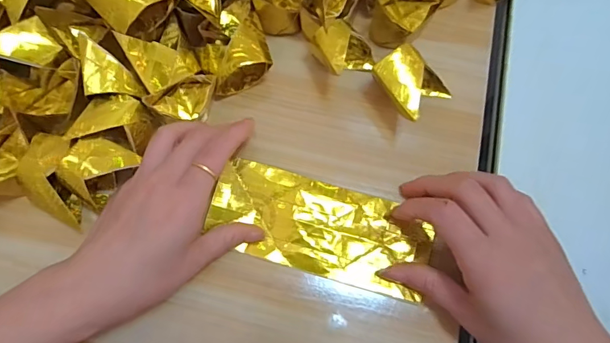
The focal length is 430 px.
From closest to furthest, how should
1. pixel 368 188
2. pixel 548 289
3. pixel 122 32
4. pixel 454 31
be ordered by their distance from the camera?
pixel 548 289, pixel 122 32, pixel 368 188, pixel 454 31

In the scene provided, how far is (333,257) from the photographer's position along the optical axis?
0.294 m

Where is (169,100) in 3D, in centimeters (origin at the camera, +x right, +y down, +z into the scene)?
(-9.5, -4.9, 29.5)

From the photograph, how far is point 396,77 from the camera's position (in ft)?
0.985

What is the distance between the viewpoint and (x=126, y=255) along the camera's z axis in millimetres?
230

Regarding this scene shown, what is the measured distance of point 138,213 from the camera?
9.36 inches

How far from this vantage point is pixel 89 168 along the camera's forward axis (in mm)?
263

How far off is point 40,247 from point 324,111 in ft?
0.769

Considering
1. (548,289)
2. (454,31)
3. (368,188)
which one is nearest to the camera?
(548,289)

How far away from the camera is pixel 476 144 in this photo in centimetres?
32.6

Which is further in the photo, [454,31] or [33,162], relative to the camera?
[454,31]

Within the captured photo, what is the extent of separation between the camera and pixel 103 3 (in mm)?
271

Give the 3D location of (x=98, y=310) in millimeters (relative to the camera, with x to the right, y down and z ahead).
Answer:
(-113, 76, 224)

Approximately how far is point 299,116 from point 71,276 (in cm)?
18.9

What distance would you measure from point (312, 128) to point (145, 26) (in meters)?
0.140

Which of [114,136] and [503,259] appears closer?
[503,259]

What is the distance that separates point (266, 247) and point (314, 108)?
0.112 meters

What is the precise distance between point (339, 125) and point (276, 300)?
0.449ft

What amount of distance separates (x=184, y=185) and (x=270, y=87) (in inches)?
4.68

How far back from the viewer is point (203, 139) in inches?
10.59

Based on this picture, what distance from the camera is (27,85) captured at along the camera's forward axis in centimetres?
27.9

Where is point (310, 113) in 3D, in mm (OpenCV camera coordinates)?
(4, -44, 329)

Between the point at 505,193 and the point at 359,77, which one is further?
the point at 359,77
